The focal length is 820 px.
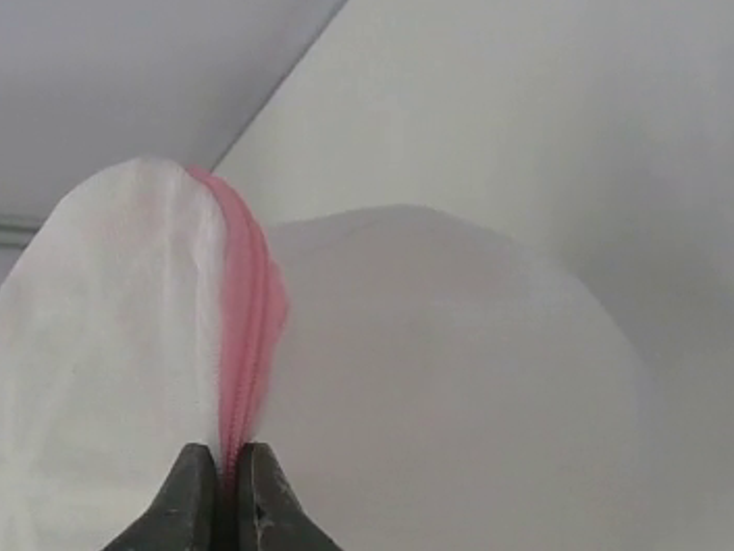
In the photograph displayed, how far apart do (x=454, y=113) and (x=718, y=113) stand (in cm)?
16.3

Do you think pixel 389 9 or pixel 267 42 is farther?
pixel 267 42

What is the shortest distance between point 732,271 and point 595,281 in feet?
0.205

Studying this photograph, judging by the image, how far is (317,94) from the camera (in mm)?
604

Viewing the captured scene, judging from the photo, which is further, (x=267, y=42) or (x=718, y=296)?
(x=267, y=42)

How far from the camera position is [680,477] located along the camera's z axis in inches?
12.10

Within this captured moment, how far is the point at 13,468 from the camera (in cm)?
20.4

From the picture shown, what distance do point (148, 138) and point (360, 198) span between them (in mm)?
316

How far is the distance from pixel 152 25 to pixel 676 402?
473mm

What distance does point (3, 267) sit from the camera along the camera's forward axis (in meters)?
0.877

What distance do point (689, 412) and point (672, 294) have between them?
0.146 ft

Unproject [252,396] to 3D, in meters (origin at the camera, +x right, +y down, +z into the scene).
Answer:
(-0.021, 0.022, 0.147)

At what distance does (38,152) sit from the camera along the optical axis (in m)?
0.760

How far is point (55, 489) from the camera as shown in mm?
187

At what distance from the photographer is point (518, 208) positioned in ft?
1.319

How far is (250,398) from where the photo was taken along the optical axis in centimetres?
14.6

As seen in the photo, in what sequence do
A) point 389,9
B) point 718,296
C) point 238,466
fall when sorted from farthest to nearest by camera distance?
point 389,9 → point 718,296 → point 238,466

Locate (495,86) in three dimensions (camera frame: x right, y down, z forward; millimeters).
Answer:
(62, -93, 427)

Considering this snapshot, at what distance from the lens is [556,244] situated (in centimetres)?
37.7

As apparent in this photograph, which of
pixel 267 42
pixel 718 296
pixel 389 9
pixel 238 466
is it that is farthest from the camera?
pixel 267 42

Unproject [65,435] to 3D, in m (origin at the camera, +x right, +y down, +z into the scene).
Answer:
(-0.074, 0.039, 0.190)

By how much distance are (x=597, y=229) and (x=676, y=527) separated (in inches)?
4.85
